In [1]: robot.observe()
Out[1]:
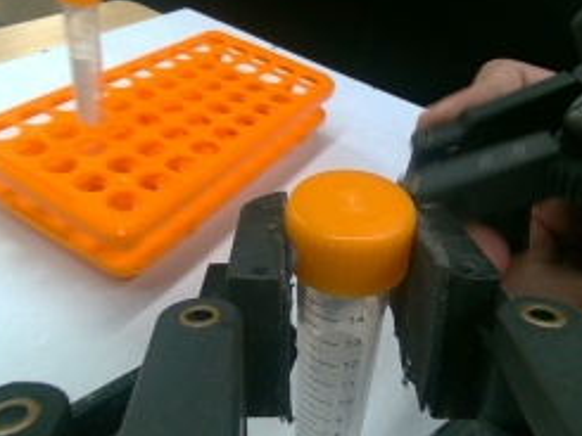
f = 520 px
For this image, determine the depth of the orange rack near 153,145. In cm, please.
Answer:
Roughly 30.4 centimetres.
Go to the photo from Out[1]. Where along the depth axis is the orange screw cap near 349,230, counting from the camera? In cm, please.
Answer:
Roughly 8.5 centimetres.
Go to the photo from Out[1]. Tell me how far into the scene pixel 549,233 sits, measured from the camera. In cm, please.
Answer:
Roughly 18.7 centimetres.
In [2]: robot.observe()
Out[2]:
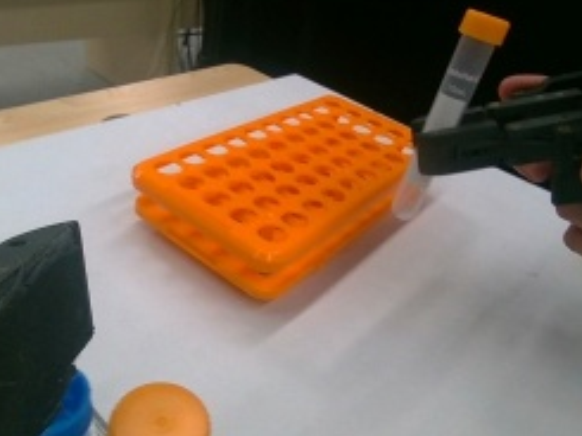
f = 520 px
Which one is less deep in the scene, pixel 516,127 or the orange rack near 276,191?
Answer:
Pixel 516,127.
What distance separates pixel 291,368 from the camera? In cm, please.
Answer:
Roughly 28.4 centimetres.
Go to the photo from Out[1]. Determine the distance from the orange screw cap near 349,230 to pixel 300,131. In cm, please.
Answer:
Roughly 31.1 centimetres.
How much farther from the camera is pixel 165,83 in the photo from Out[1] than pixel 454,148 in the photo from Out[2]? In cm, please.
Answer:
10.2 centimetres.
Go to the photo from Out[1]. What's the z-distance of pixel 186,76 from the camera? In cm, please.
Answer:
Roughly 38.2 centimetres.
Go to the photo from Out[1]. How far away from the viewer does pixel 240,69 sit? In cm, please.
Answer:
Roughly 39.6 centimetres.
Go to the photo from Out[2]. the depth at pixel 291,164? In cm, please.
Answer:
Roughly 37.3 centimetres.
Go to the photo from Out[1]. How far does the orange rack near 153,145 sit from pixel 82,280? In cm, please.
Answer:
Roughly 8.7 centimetres.
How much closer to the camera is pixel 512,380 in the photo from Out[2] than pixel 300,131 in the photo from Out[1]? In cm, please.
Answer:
8.2 centimetres.
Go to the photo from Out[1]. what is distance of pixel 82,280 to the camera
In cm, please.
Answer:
Roughly 27.7 centimetres.
